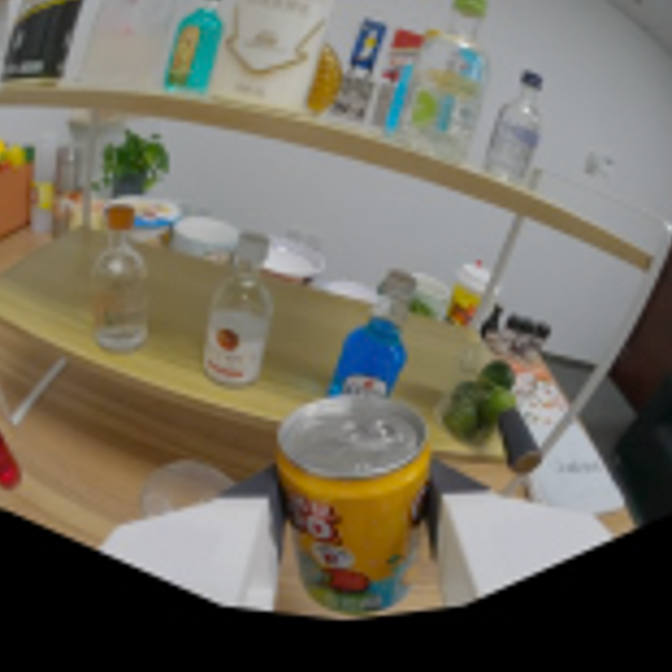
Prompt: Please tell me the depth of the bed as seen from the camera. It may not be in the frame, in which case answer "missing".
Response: missing

Prompt: Let me know the depth of point [240, 262].
Response: approx. 20.5cm

